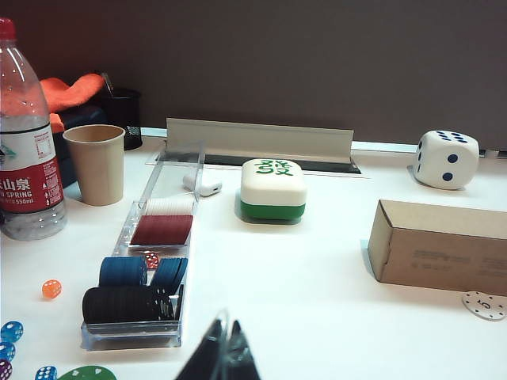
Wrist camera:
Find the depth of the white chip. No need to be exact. around 36 centimetres
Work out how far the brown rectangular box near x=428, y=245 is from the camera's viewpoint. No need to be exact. around 36 centimetres
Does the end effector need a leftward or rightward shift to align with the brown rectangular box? right
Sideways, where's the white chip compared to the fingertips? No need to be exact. right by 23 centimetres
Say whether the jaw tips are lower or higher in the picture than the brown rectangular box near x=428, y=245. lower
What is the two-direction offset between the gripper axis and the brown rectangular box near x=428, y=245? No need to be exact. right by 17 centimetres, then down by 14 centimetres
